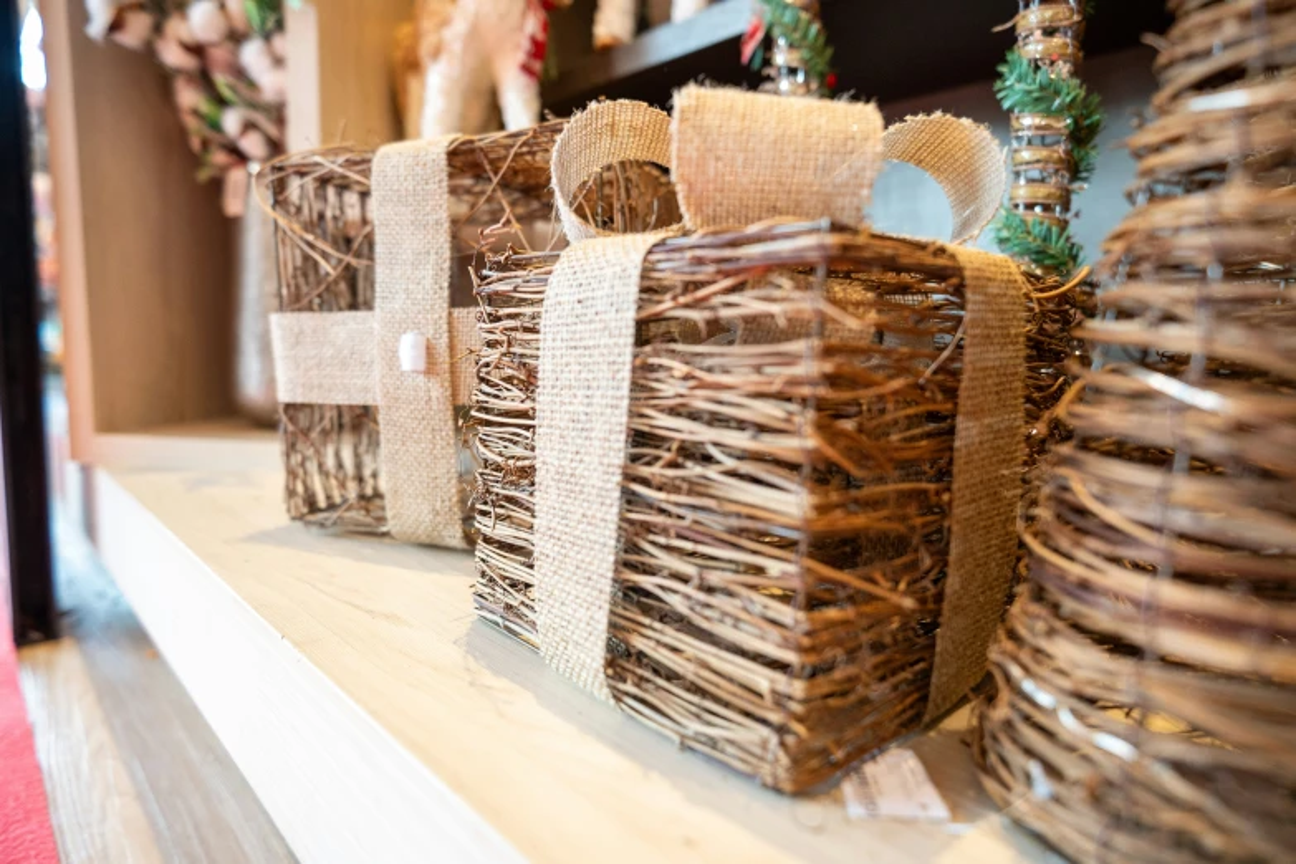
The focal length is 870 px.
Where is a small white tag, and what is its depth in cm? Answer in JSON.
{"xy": [894, 790], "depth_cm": 28.7}
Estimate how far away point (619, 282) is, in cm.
30.1
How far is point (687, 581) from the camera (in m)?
0.30
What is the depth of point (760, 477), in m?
0.27
